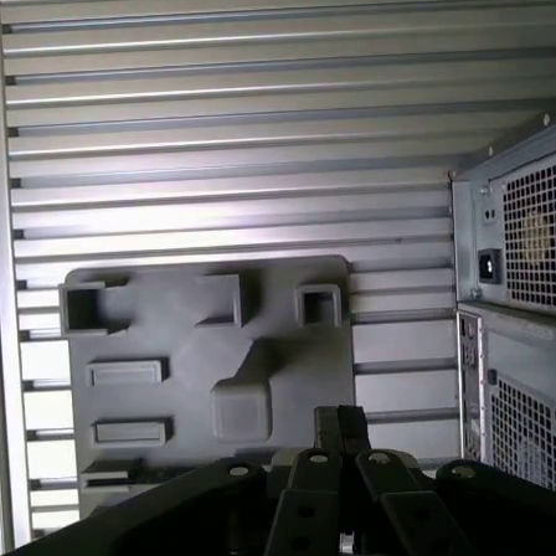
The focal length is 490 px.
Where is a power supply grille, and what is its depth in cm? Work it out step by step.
Position in the image: (536, 228)
Opposite edges: (534, 172), (538, 306)
Size in pixels = √((538 − 534)² + (306 − 172)²) = 134 px
Physical size ≈ 7.5 cm
Distance = focal length × physical size / size in pixels = 490 × 7.5 / 134 = 27.4 cm
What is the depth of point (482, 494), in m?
0.100
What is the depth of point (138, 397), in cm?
37.4
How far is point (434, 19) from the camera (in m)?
0.371
